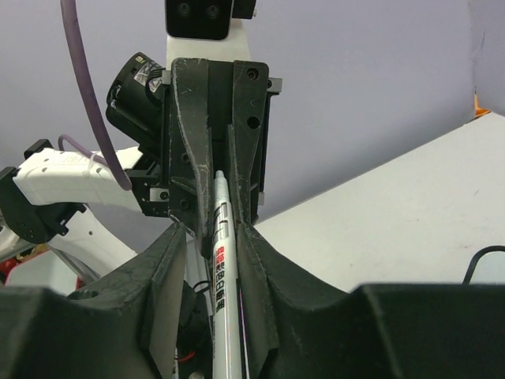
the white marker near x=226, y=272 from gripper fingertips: 23 mm
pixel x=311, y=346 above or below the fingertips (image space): below
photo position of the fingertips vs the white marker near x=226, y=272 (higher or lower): higher
